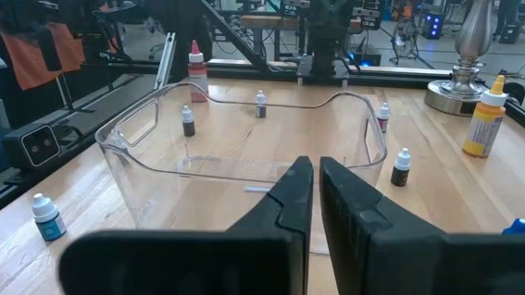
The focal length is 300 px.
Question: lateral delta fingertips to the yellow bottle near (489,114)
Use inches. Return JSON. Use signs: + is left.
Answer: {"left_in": -10.6}

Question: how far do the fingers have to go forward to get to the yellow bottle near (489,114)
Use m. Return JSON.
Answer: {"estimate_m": 0.294}

